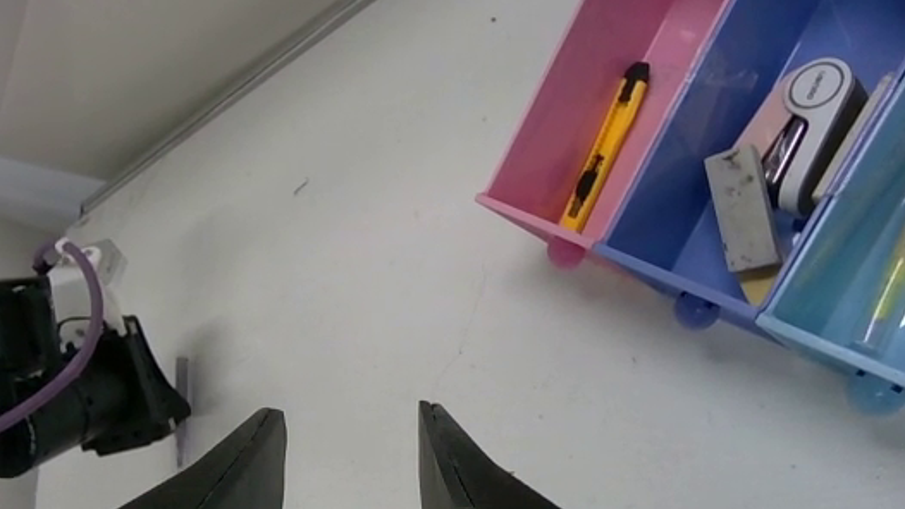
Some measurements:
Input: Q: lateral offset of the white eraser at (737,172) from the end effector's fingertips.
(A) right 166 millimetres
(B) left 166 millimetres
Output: A
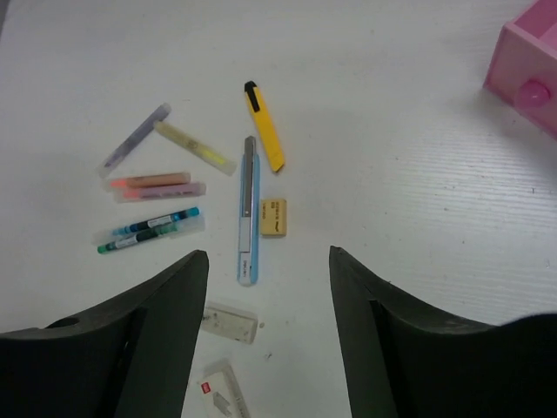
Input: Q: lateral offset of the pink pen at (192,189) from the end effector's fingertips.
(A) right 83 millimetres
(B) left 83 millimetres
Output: B
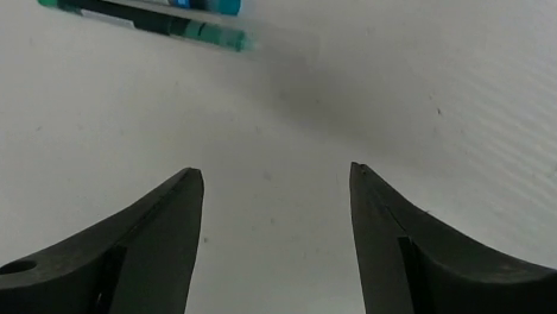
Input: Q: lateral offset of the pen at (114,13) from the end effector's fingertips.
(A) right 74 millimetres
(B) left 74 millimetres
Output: B
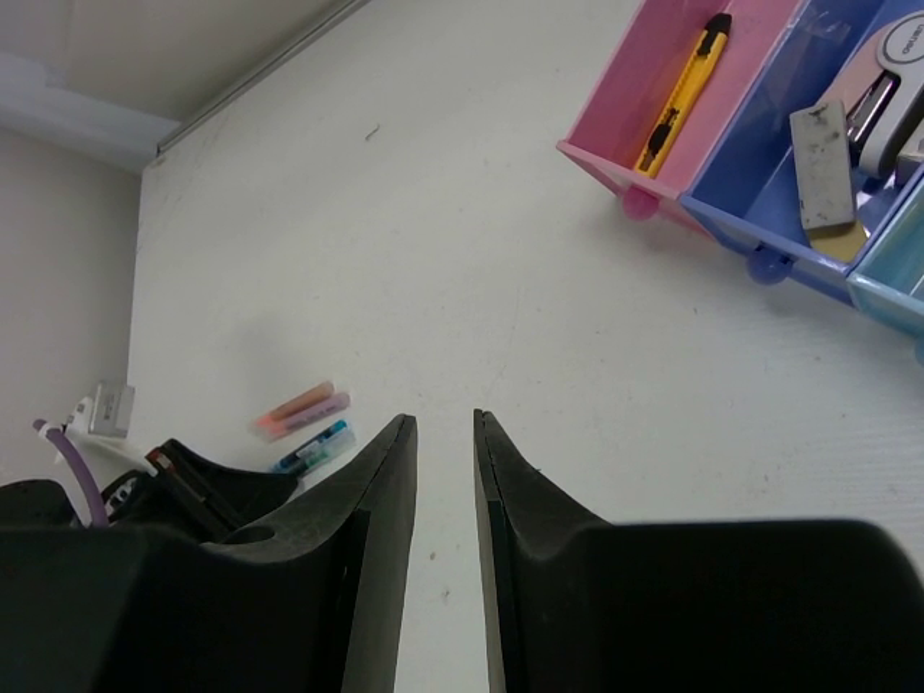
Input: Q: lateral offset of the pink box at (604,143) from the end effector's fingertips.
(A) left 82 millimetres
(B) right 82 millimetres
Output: B
